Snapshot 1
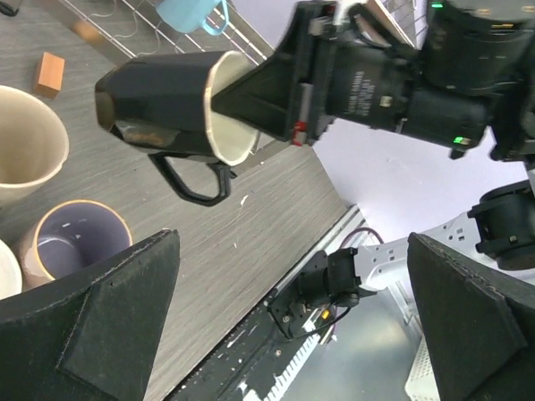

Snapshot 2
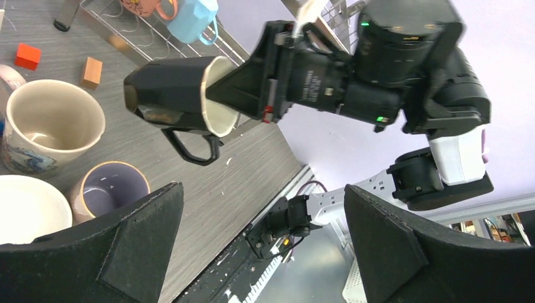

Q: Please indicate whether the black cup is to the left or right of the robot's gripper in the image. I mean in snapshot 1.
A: left
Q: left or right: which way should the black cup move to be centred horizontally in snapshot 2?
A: right
